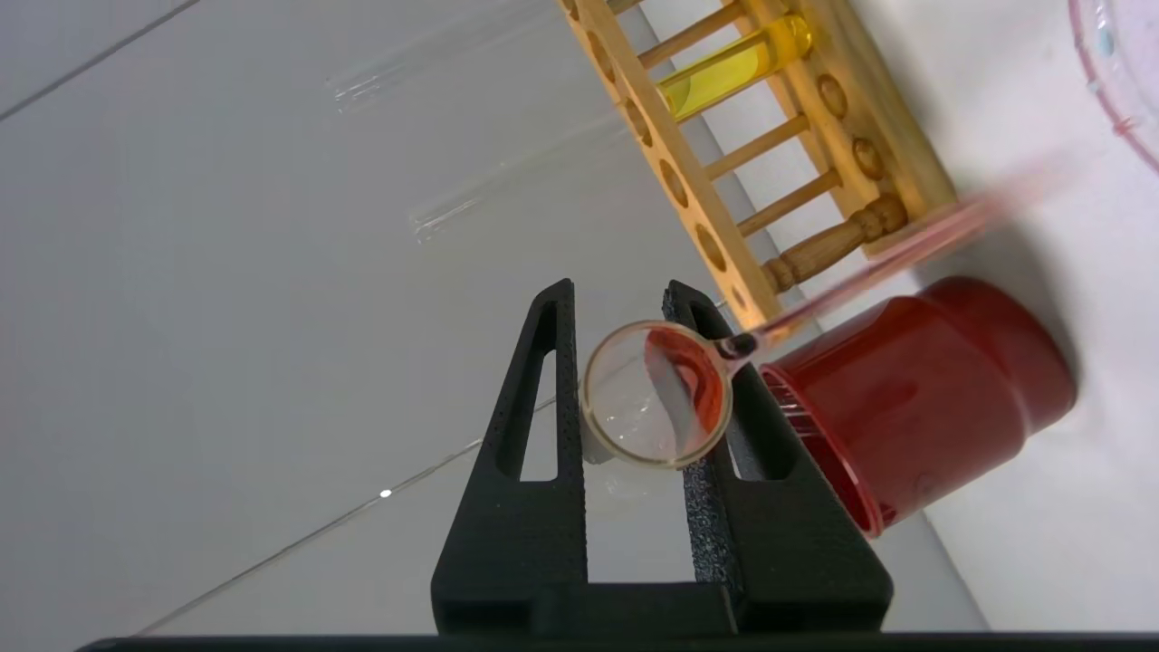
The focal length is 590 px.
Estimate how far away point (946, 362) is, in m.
0.217
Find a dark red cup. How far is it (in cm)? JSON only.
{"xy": [919, 392], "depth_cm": 21.6}
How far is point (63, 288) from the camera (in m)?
0.452
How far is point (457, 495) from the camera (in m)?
0.459
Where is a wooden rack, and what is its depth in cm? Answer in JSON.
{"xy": [883, 177], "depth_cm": 23.7}
